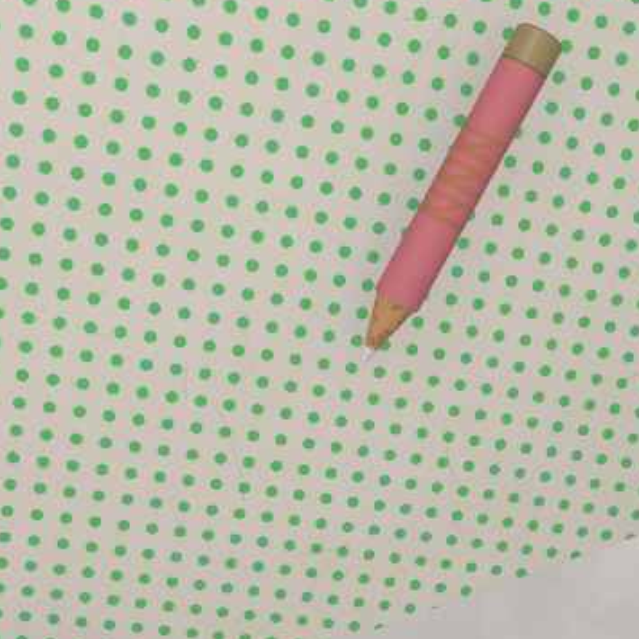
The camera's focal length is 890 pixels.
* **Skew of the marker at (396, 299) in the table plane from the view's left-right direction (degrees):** 62
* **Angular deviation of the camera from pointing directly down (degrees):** 13
